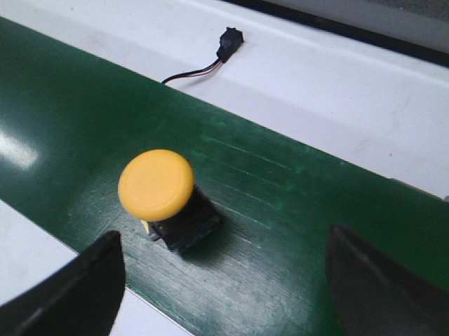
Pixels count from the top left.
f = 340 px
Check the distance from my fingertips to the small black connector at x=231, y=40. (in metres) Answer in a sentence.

The small black connector at x=231, y=40 is located 0.314 m from the end effector's fingertips.

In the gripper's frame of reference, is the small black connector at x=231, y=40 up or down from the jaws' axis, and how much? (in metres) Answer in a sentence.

The TCP, moving up or down in gripper coordinates to center on the small black connector at x=231, y=40, needs to go 0.061 m up.

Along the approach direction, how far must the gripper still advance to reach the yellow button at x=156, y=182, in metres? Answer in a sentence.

The along-axis distance from the fingertips to the yellow button at x=156, y=182 works out to 0.058 m.

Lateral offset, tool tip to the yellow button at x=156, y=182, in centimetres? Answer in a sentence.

The lateral shift required before the jaws line up with the yellow button at x=156, y=182 is 3.6 cm to the left.

